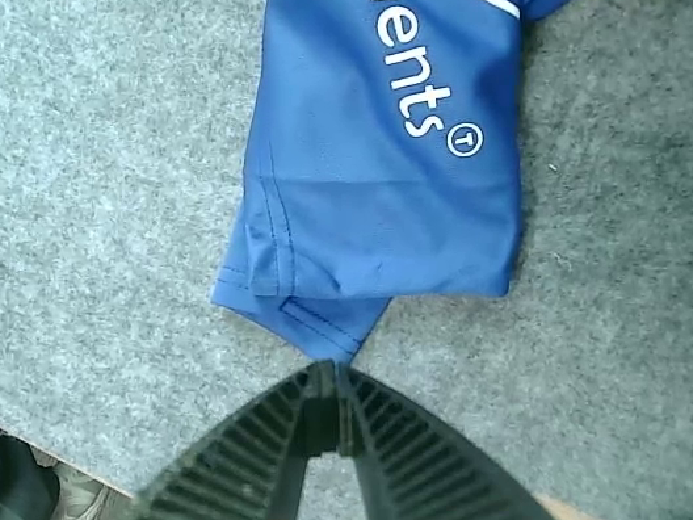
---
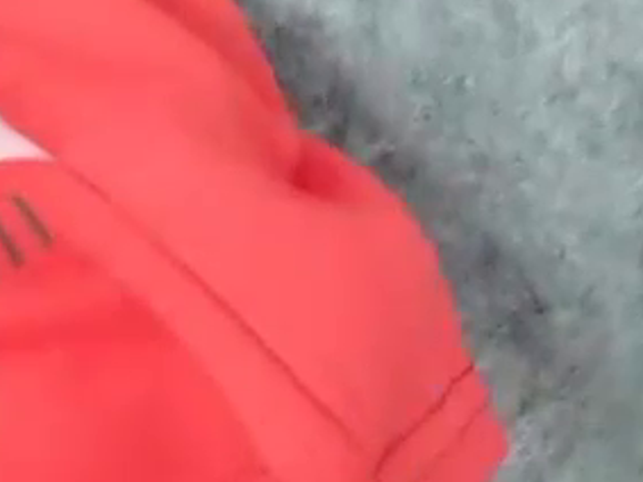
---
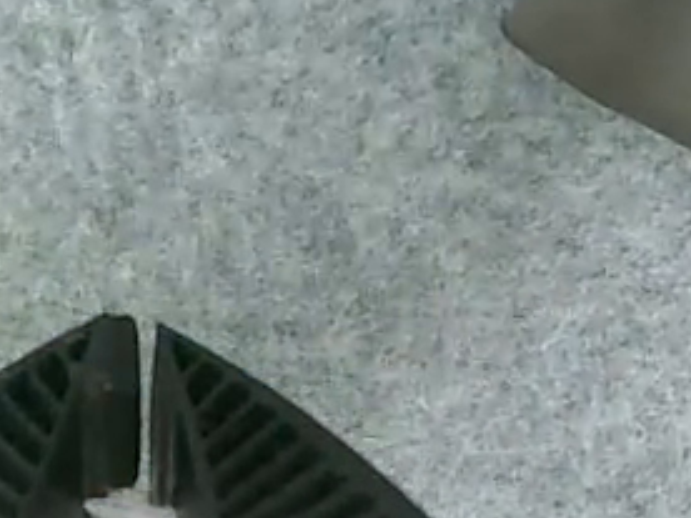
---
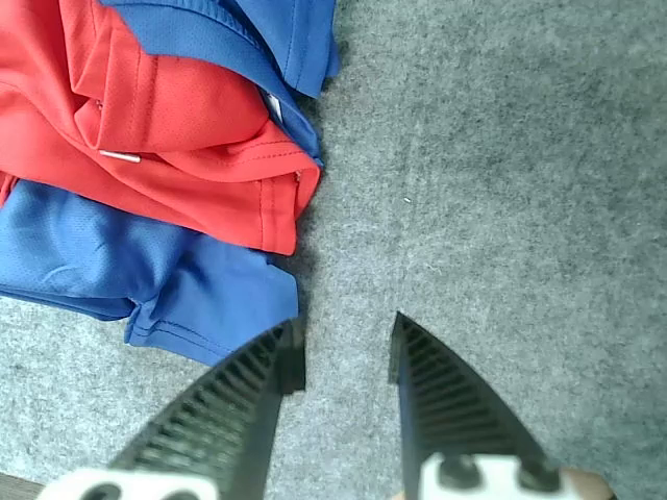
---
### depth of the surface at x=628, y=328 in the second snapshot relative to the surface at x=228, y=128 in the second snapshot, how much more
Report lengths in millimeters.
51

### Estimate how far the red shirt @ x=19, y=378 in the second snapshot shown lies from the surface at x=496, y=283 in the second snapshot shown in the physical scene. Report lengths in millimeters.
92

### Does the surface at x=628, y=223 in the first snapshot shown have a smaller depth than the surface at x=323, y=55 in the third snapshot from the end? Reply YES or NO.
NO

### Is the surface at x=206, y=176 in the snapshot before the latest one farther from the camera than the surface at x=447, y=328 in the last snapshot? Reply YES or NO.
NO

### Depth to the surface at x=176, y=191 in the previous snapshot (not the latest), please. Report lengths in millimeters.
213

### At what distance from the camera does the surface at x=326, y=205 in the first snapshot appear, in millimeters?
236

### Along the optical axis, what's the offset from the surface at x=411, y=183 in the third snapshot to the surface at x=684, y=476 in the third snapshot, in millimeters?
39

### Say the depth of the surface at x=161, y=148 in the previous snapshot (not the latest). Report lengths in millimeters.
209

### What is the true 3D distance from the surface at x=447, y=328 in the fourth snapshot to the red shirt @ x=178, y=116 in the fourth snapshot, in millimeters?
166

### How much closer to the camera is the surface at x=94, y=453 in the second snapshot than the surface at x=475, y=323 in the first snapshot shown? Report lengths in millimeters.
66

